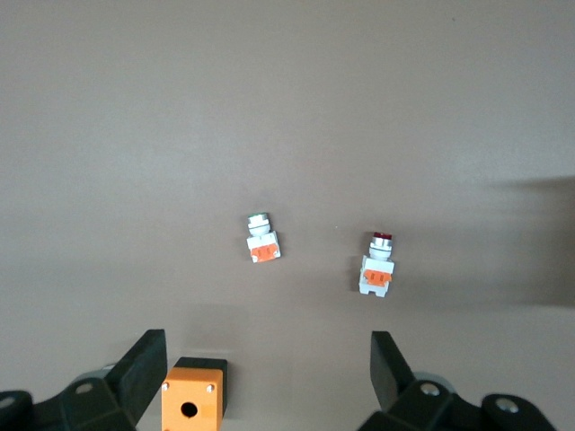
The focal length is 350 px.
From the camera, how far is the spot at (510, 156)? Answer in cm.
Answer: 46.1 cm.
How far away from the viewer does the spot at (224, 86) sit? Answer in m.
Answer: 0.465 m.
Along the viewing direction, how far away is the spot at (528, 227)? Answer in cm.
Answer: 46.8 cm.
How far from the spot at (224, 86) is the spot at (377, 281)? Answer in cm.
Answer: 32.8 cm.
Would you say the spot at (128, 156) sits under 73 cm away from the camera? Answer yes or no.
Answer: Yes.
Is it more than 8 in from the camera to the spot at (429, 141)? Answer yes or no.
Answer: Yes.
